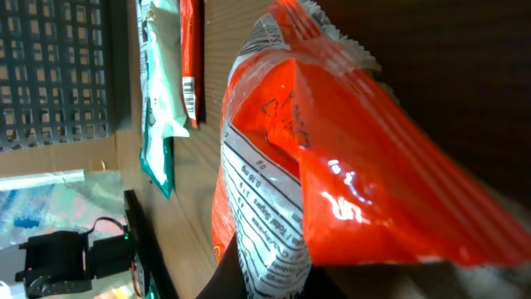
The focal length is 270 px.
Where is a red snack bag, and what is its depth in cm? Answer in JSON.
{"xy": [333, 167], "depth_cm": 5.3}
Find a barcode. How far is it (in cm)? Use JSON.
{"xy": [188, 82], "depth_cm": 20.9}
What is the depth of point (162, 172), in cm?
30.7
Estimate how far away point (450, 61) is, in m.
0.068
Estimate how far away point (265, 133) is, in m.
0.068
